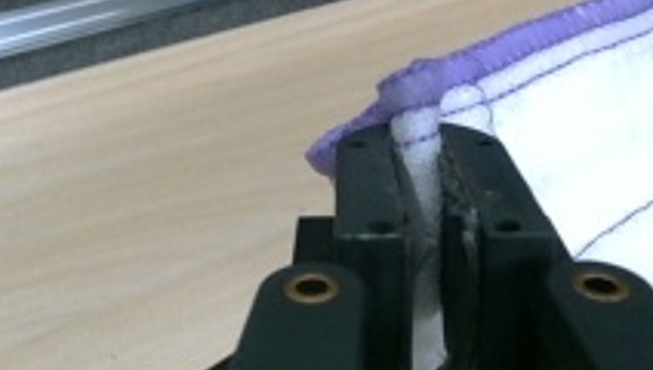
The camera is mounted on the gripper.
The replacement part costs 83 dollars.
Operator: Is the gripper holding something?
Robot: Yes, it is.
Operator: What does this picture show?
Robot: A black robot gripper is pinching the corner of a white cloth with a purple edge above a light wooden surface.
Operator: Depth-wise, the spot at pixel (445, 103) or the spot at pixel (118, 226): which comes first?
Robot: spot at pixel (445, 103)
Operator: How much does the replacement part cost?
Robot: The replacement part costs 83 dollars.
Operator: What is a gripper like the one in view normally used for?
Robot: It is used to grasp, hold and move objects.
